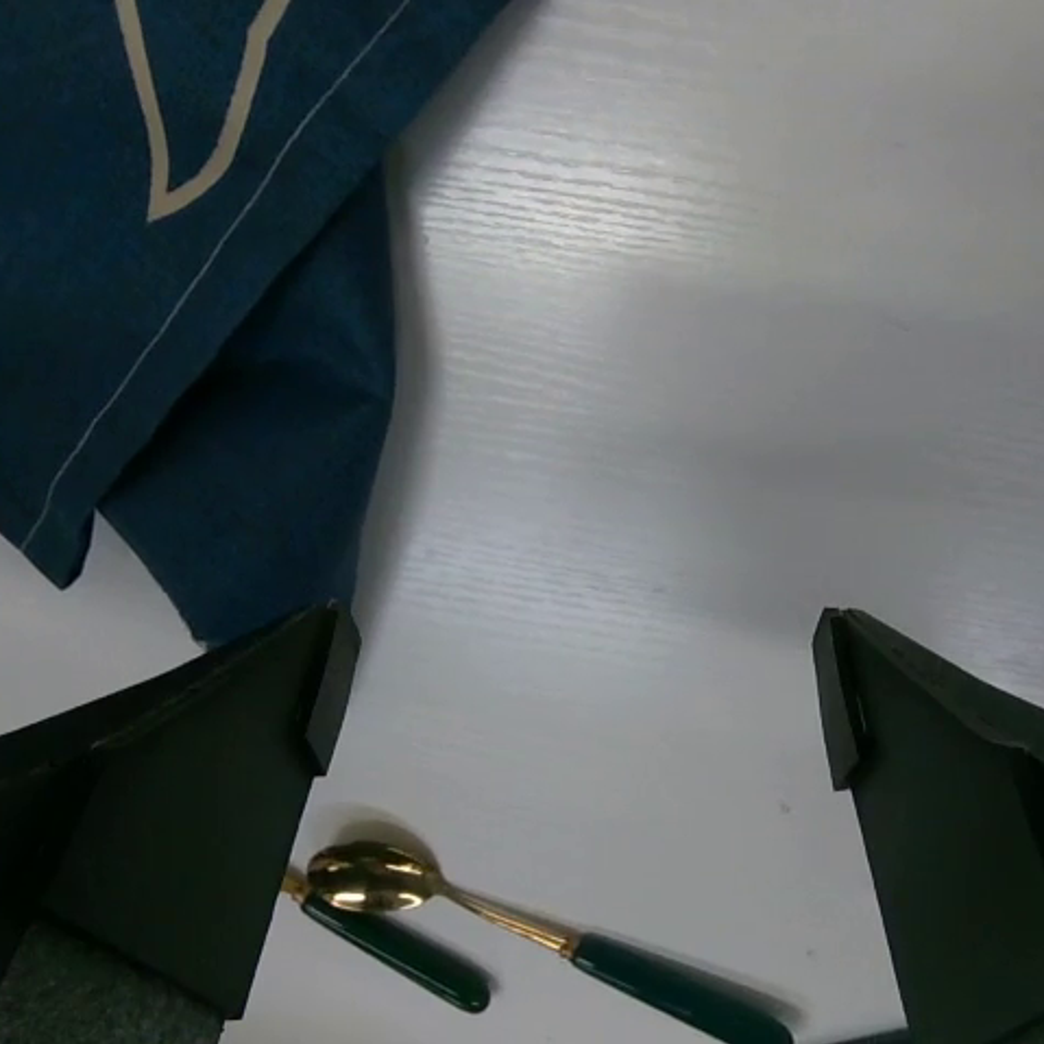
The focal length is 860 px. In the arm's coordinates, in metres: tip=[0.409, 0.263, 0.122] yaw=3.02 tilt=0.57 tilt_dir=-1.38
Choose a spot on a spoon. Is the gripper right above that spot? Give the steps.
Spoon: at (360, 877)
Where the gripper would land: (666, 474)
Offset right in the picture ≈ -0.109 m
Offset up in the picture ≈ -0.158 m
Picture right, in the arm's axes = (cos(yaw), sin(yaw)) = (cos(3.02), sin(3.02)) = (-0.993, 0.121)
Picture up, in the arm's axes = (-sin(yaw), cos(yaw)) = (-0.121, -0.993)
Move = offset right * picture right + offset up * picture up = -0.109 * (-0.993, 0.121) + (-0.158) * (-0.121, -0.993) = (0.127, 0.144) m
New position = tip + move = (0.409, 0.263) + (0.127, 0.144) = (0.536, 0.407) m
Length of the move = sqrt(0.127^2 + 0.144^2) = 0.192 m
Lined up (within 0.02 m)? 0.192 >= 0.02, so no
